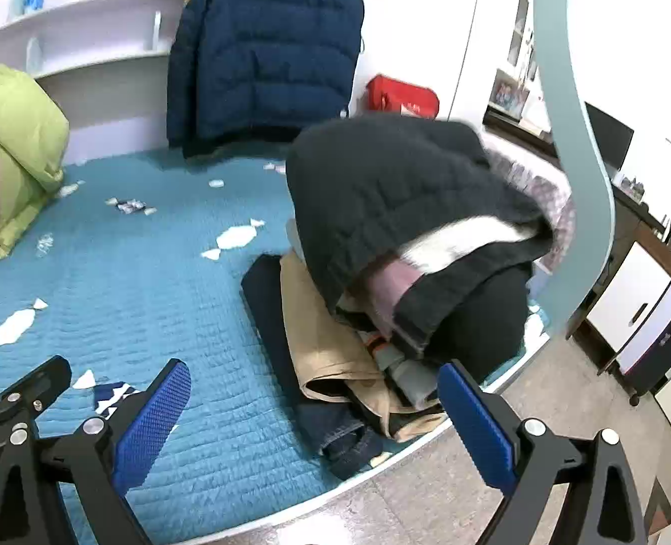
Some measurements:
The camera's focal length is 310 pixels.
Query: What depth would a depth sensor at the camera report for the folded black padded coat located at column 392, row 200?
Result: 25.1 centimetres
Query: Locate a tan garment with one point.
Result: column 316, row 330
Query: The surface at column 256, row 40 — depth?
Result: 68.4 centimetres
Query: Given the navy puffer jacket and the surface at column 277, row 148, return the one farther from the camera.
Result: the surface at column 277, row 148
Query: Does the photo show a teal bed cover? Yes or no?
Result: yes
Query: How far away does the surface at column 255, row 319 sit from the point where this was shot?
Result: 41.1 centimetres
